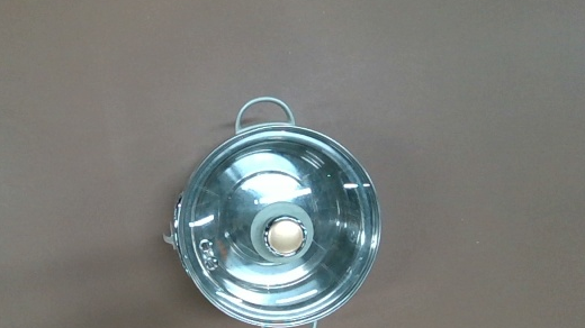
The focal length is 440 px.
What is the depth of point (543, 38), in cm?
62.7
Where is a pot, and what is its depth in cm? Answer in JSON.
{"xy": [273, 236], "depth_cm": 46.5}
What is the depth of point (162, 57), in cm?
62.1
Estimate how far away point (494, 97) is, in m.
0.634
